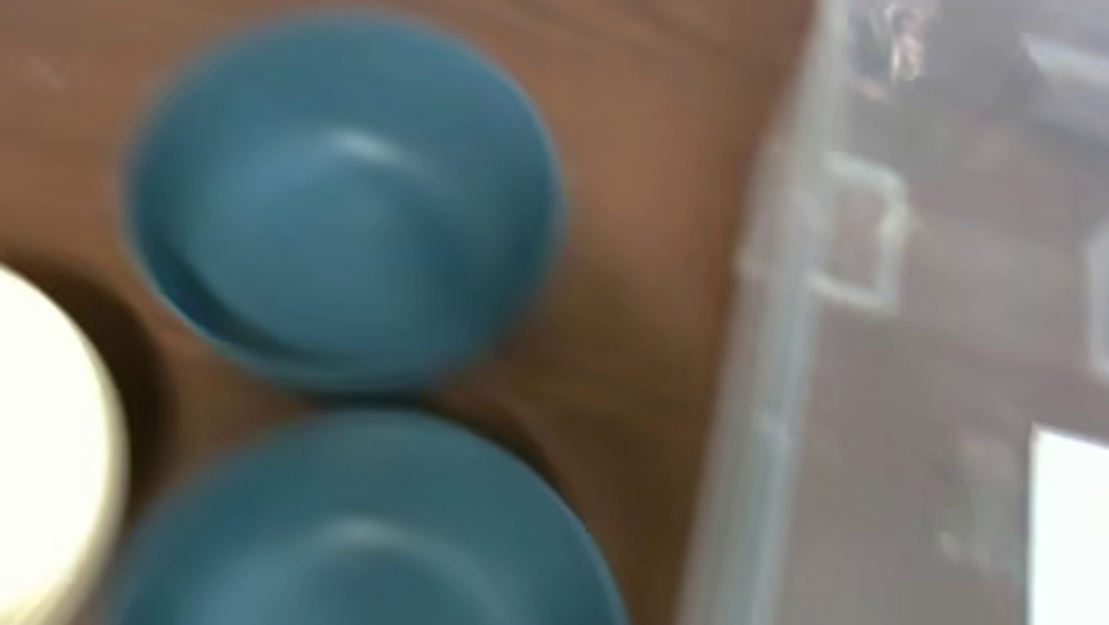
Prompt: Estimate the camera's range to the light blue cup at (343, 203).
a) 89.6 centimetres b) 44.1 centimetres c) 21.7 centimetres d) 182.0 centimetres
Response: b

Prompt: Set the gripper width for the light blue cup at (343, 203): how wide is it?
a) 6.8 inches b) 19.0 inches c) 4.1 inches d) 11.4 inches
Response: a

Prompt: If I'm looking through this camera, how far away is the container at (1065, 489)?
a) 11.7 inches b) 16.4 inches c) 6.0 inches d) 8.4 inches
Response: b

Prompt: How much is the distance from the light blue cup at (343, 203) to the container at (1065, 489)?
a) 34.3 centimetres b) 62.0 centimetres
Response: a

